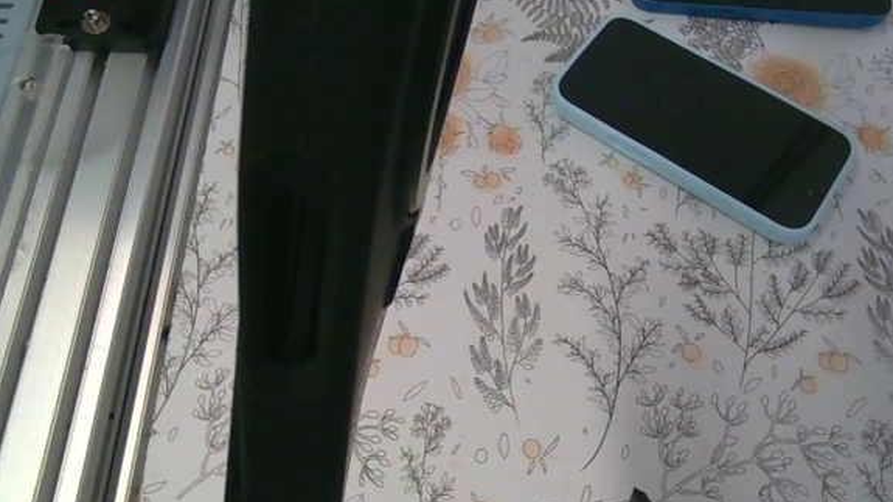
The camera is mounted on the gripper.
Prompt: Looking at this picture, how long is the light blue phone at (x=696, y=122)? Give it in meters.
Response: 0.151

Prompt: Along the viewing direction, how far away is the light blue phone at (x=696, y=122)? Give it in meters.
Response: 0.346

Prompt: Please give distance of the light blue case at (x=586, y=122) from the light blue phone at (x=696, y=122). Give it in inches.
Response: 2.2

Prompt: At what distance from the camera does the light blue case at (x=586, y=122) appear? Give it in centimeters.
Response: 34.9

